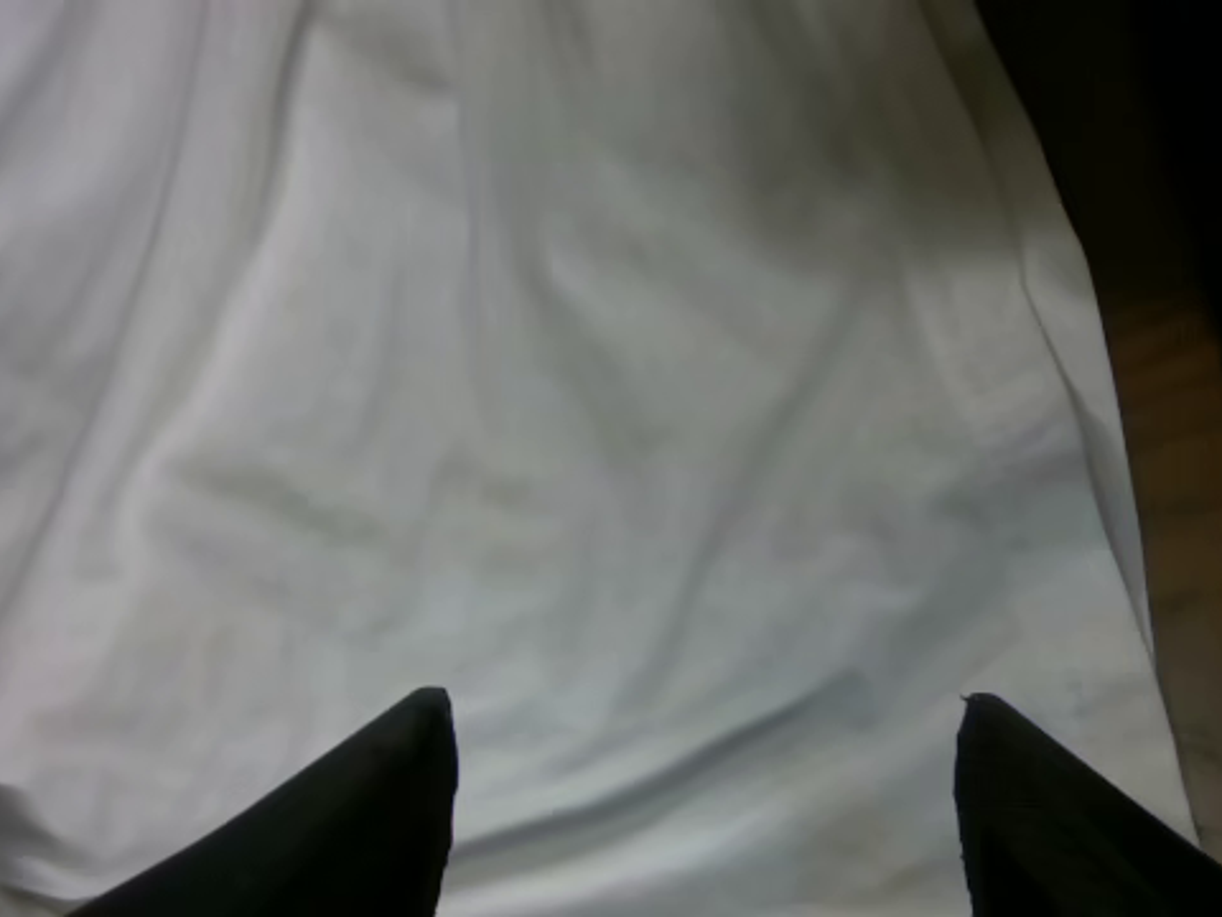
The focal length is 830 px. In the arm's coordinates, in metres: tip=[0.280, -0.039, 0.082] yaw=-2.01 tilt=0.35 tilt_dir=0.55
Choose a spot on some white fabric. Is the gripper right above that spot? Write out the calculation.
White fabric: pixel (502, 347)
Going straight down, the gripper lands at: (834, 516)
Error right in the image ~ -0.080 m
Error up in the image ~ 0.034 m
Image right, in the arm's axes = (cos(yaw), sin(yaw)) = (cos(-2.01), sin(-2.01)) = (-0.425, -0.905)
Image up, in the arm's axes = (-sin(yaw), cos(yaw)) = (0.905, -0.425)
Move = error right * image right + error up * image up = -0.080 * (-0.425, -0.905) + 0.034 * (0.905, -0.425) = (0.065, 0.058) m
New position = tip + move = (0.280, -0.039) + (0.065, 0.058) = (0.345, 0.019) m
Distance to move = sqrt(0.065**2 + 0.058**2) = 0.087 m
Lined up (within 0.02 m)? 0.087 >= 0.02, so no
